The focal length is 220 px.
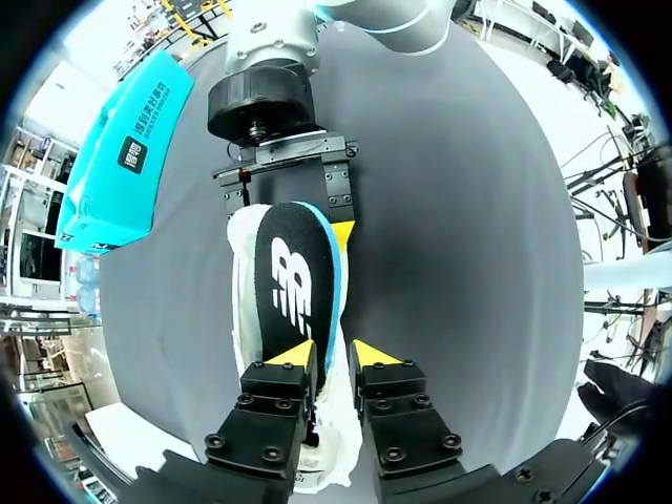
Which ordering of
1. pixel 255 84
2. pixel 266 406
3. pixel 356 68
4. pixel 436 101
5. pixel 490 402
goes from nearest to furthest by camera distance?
pixel 266 406, pixel 255 84, pixel 490 402, pixel 436 101, pixel 356 68

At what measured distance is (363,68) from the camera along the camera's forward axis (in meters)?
0.255

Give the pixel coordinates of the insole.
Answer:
(299, 285)

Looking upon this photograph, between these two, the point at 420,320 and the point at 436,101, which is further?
the point at 436,101

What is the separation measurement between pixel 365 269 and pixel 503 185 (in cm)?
20.5

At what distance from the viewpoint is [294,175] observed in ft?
0.806

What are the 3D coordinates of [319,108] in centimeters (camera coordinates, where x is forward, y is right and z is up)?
(25.4, -2.0, 20.4)

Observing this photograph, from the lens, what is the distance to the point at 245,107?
0.335 ft

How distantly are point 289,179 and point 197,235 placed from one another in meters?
0.147

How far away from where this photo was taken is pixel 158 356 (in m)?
0.254

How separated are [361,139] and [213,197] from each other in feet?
0.680

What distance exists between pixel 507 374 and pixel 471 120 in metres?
0.335

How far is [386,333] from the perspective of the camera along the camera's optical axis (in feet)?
0.690

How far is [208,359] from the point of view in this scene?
239 mm

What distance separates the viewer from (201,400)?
0.235 meters

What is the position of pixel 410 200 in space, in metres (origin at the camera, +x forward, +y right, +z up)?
(0.222, 0.081, 0.061)

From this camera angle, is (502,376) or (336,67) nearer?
(502,376)

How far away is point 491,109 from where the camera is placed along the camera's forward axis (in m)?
0.216
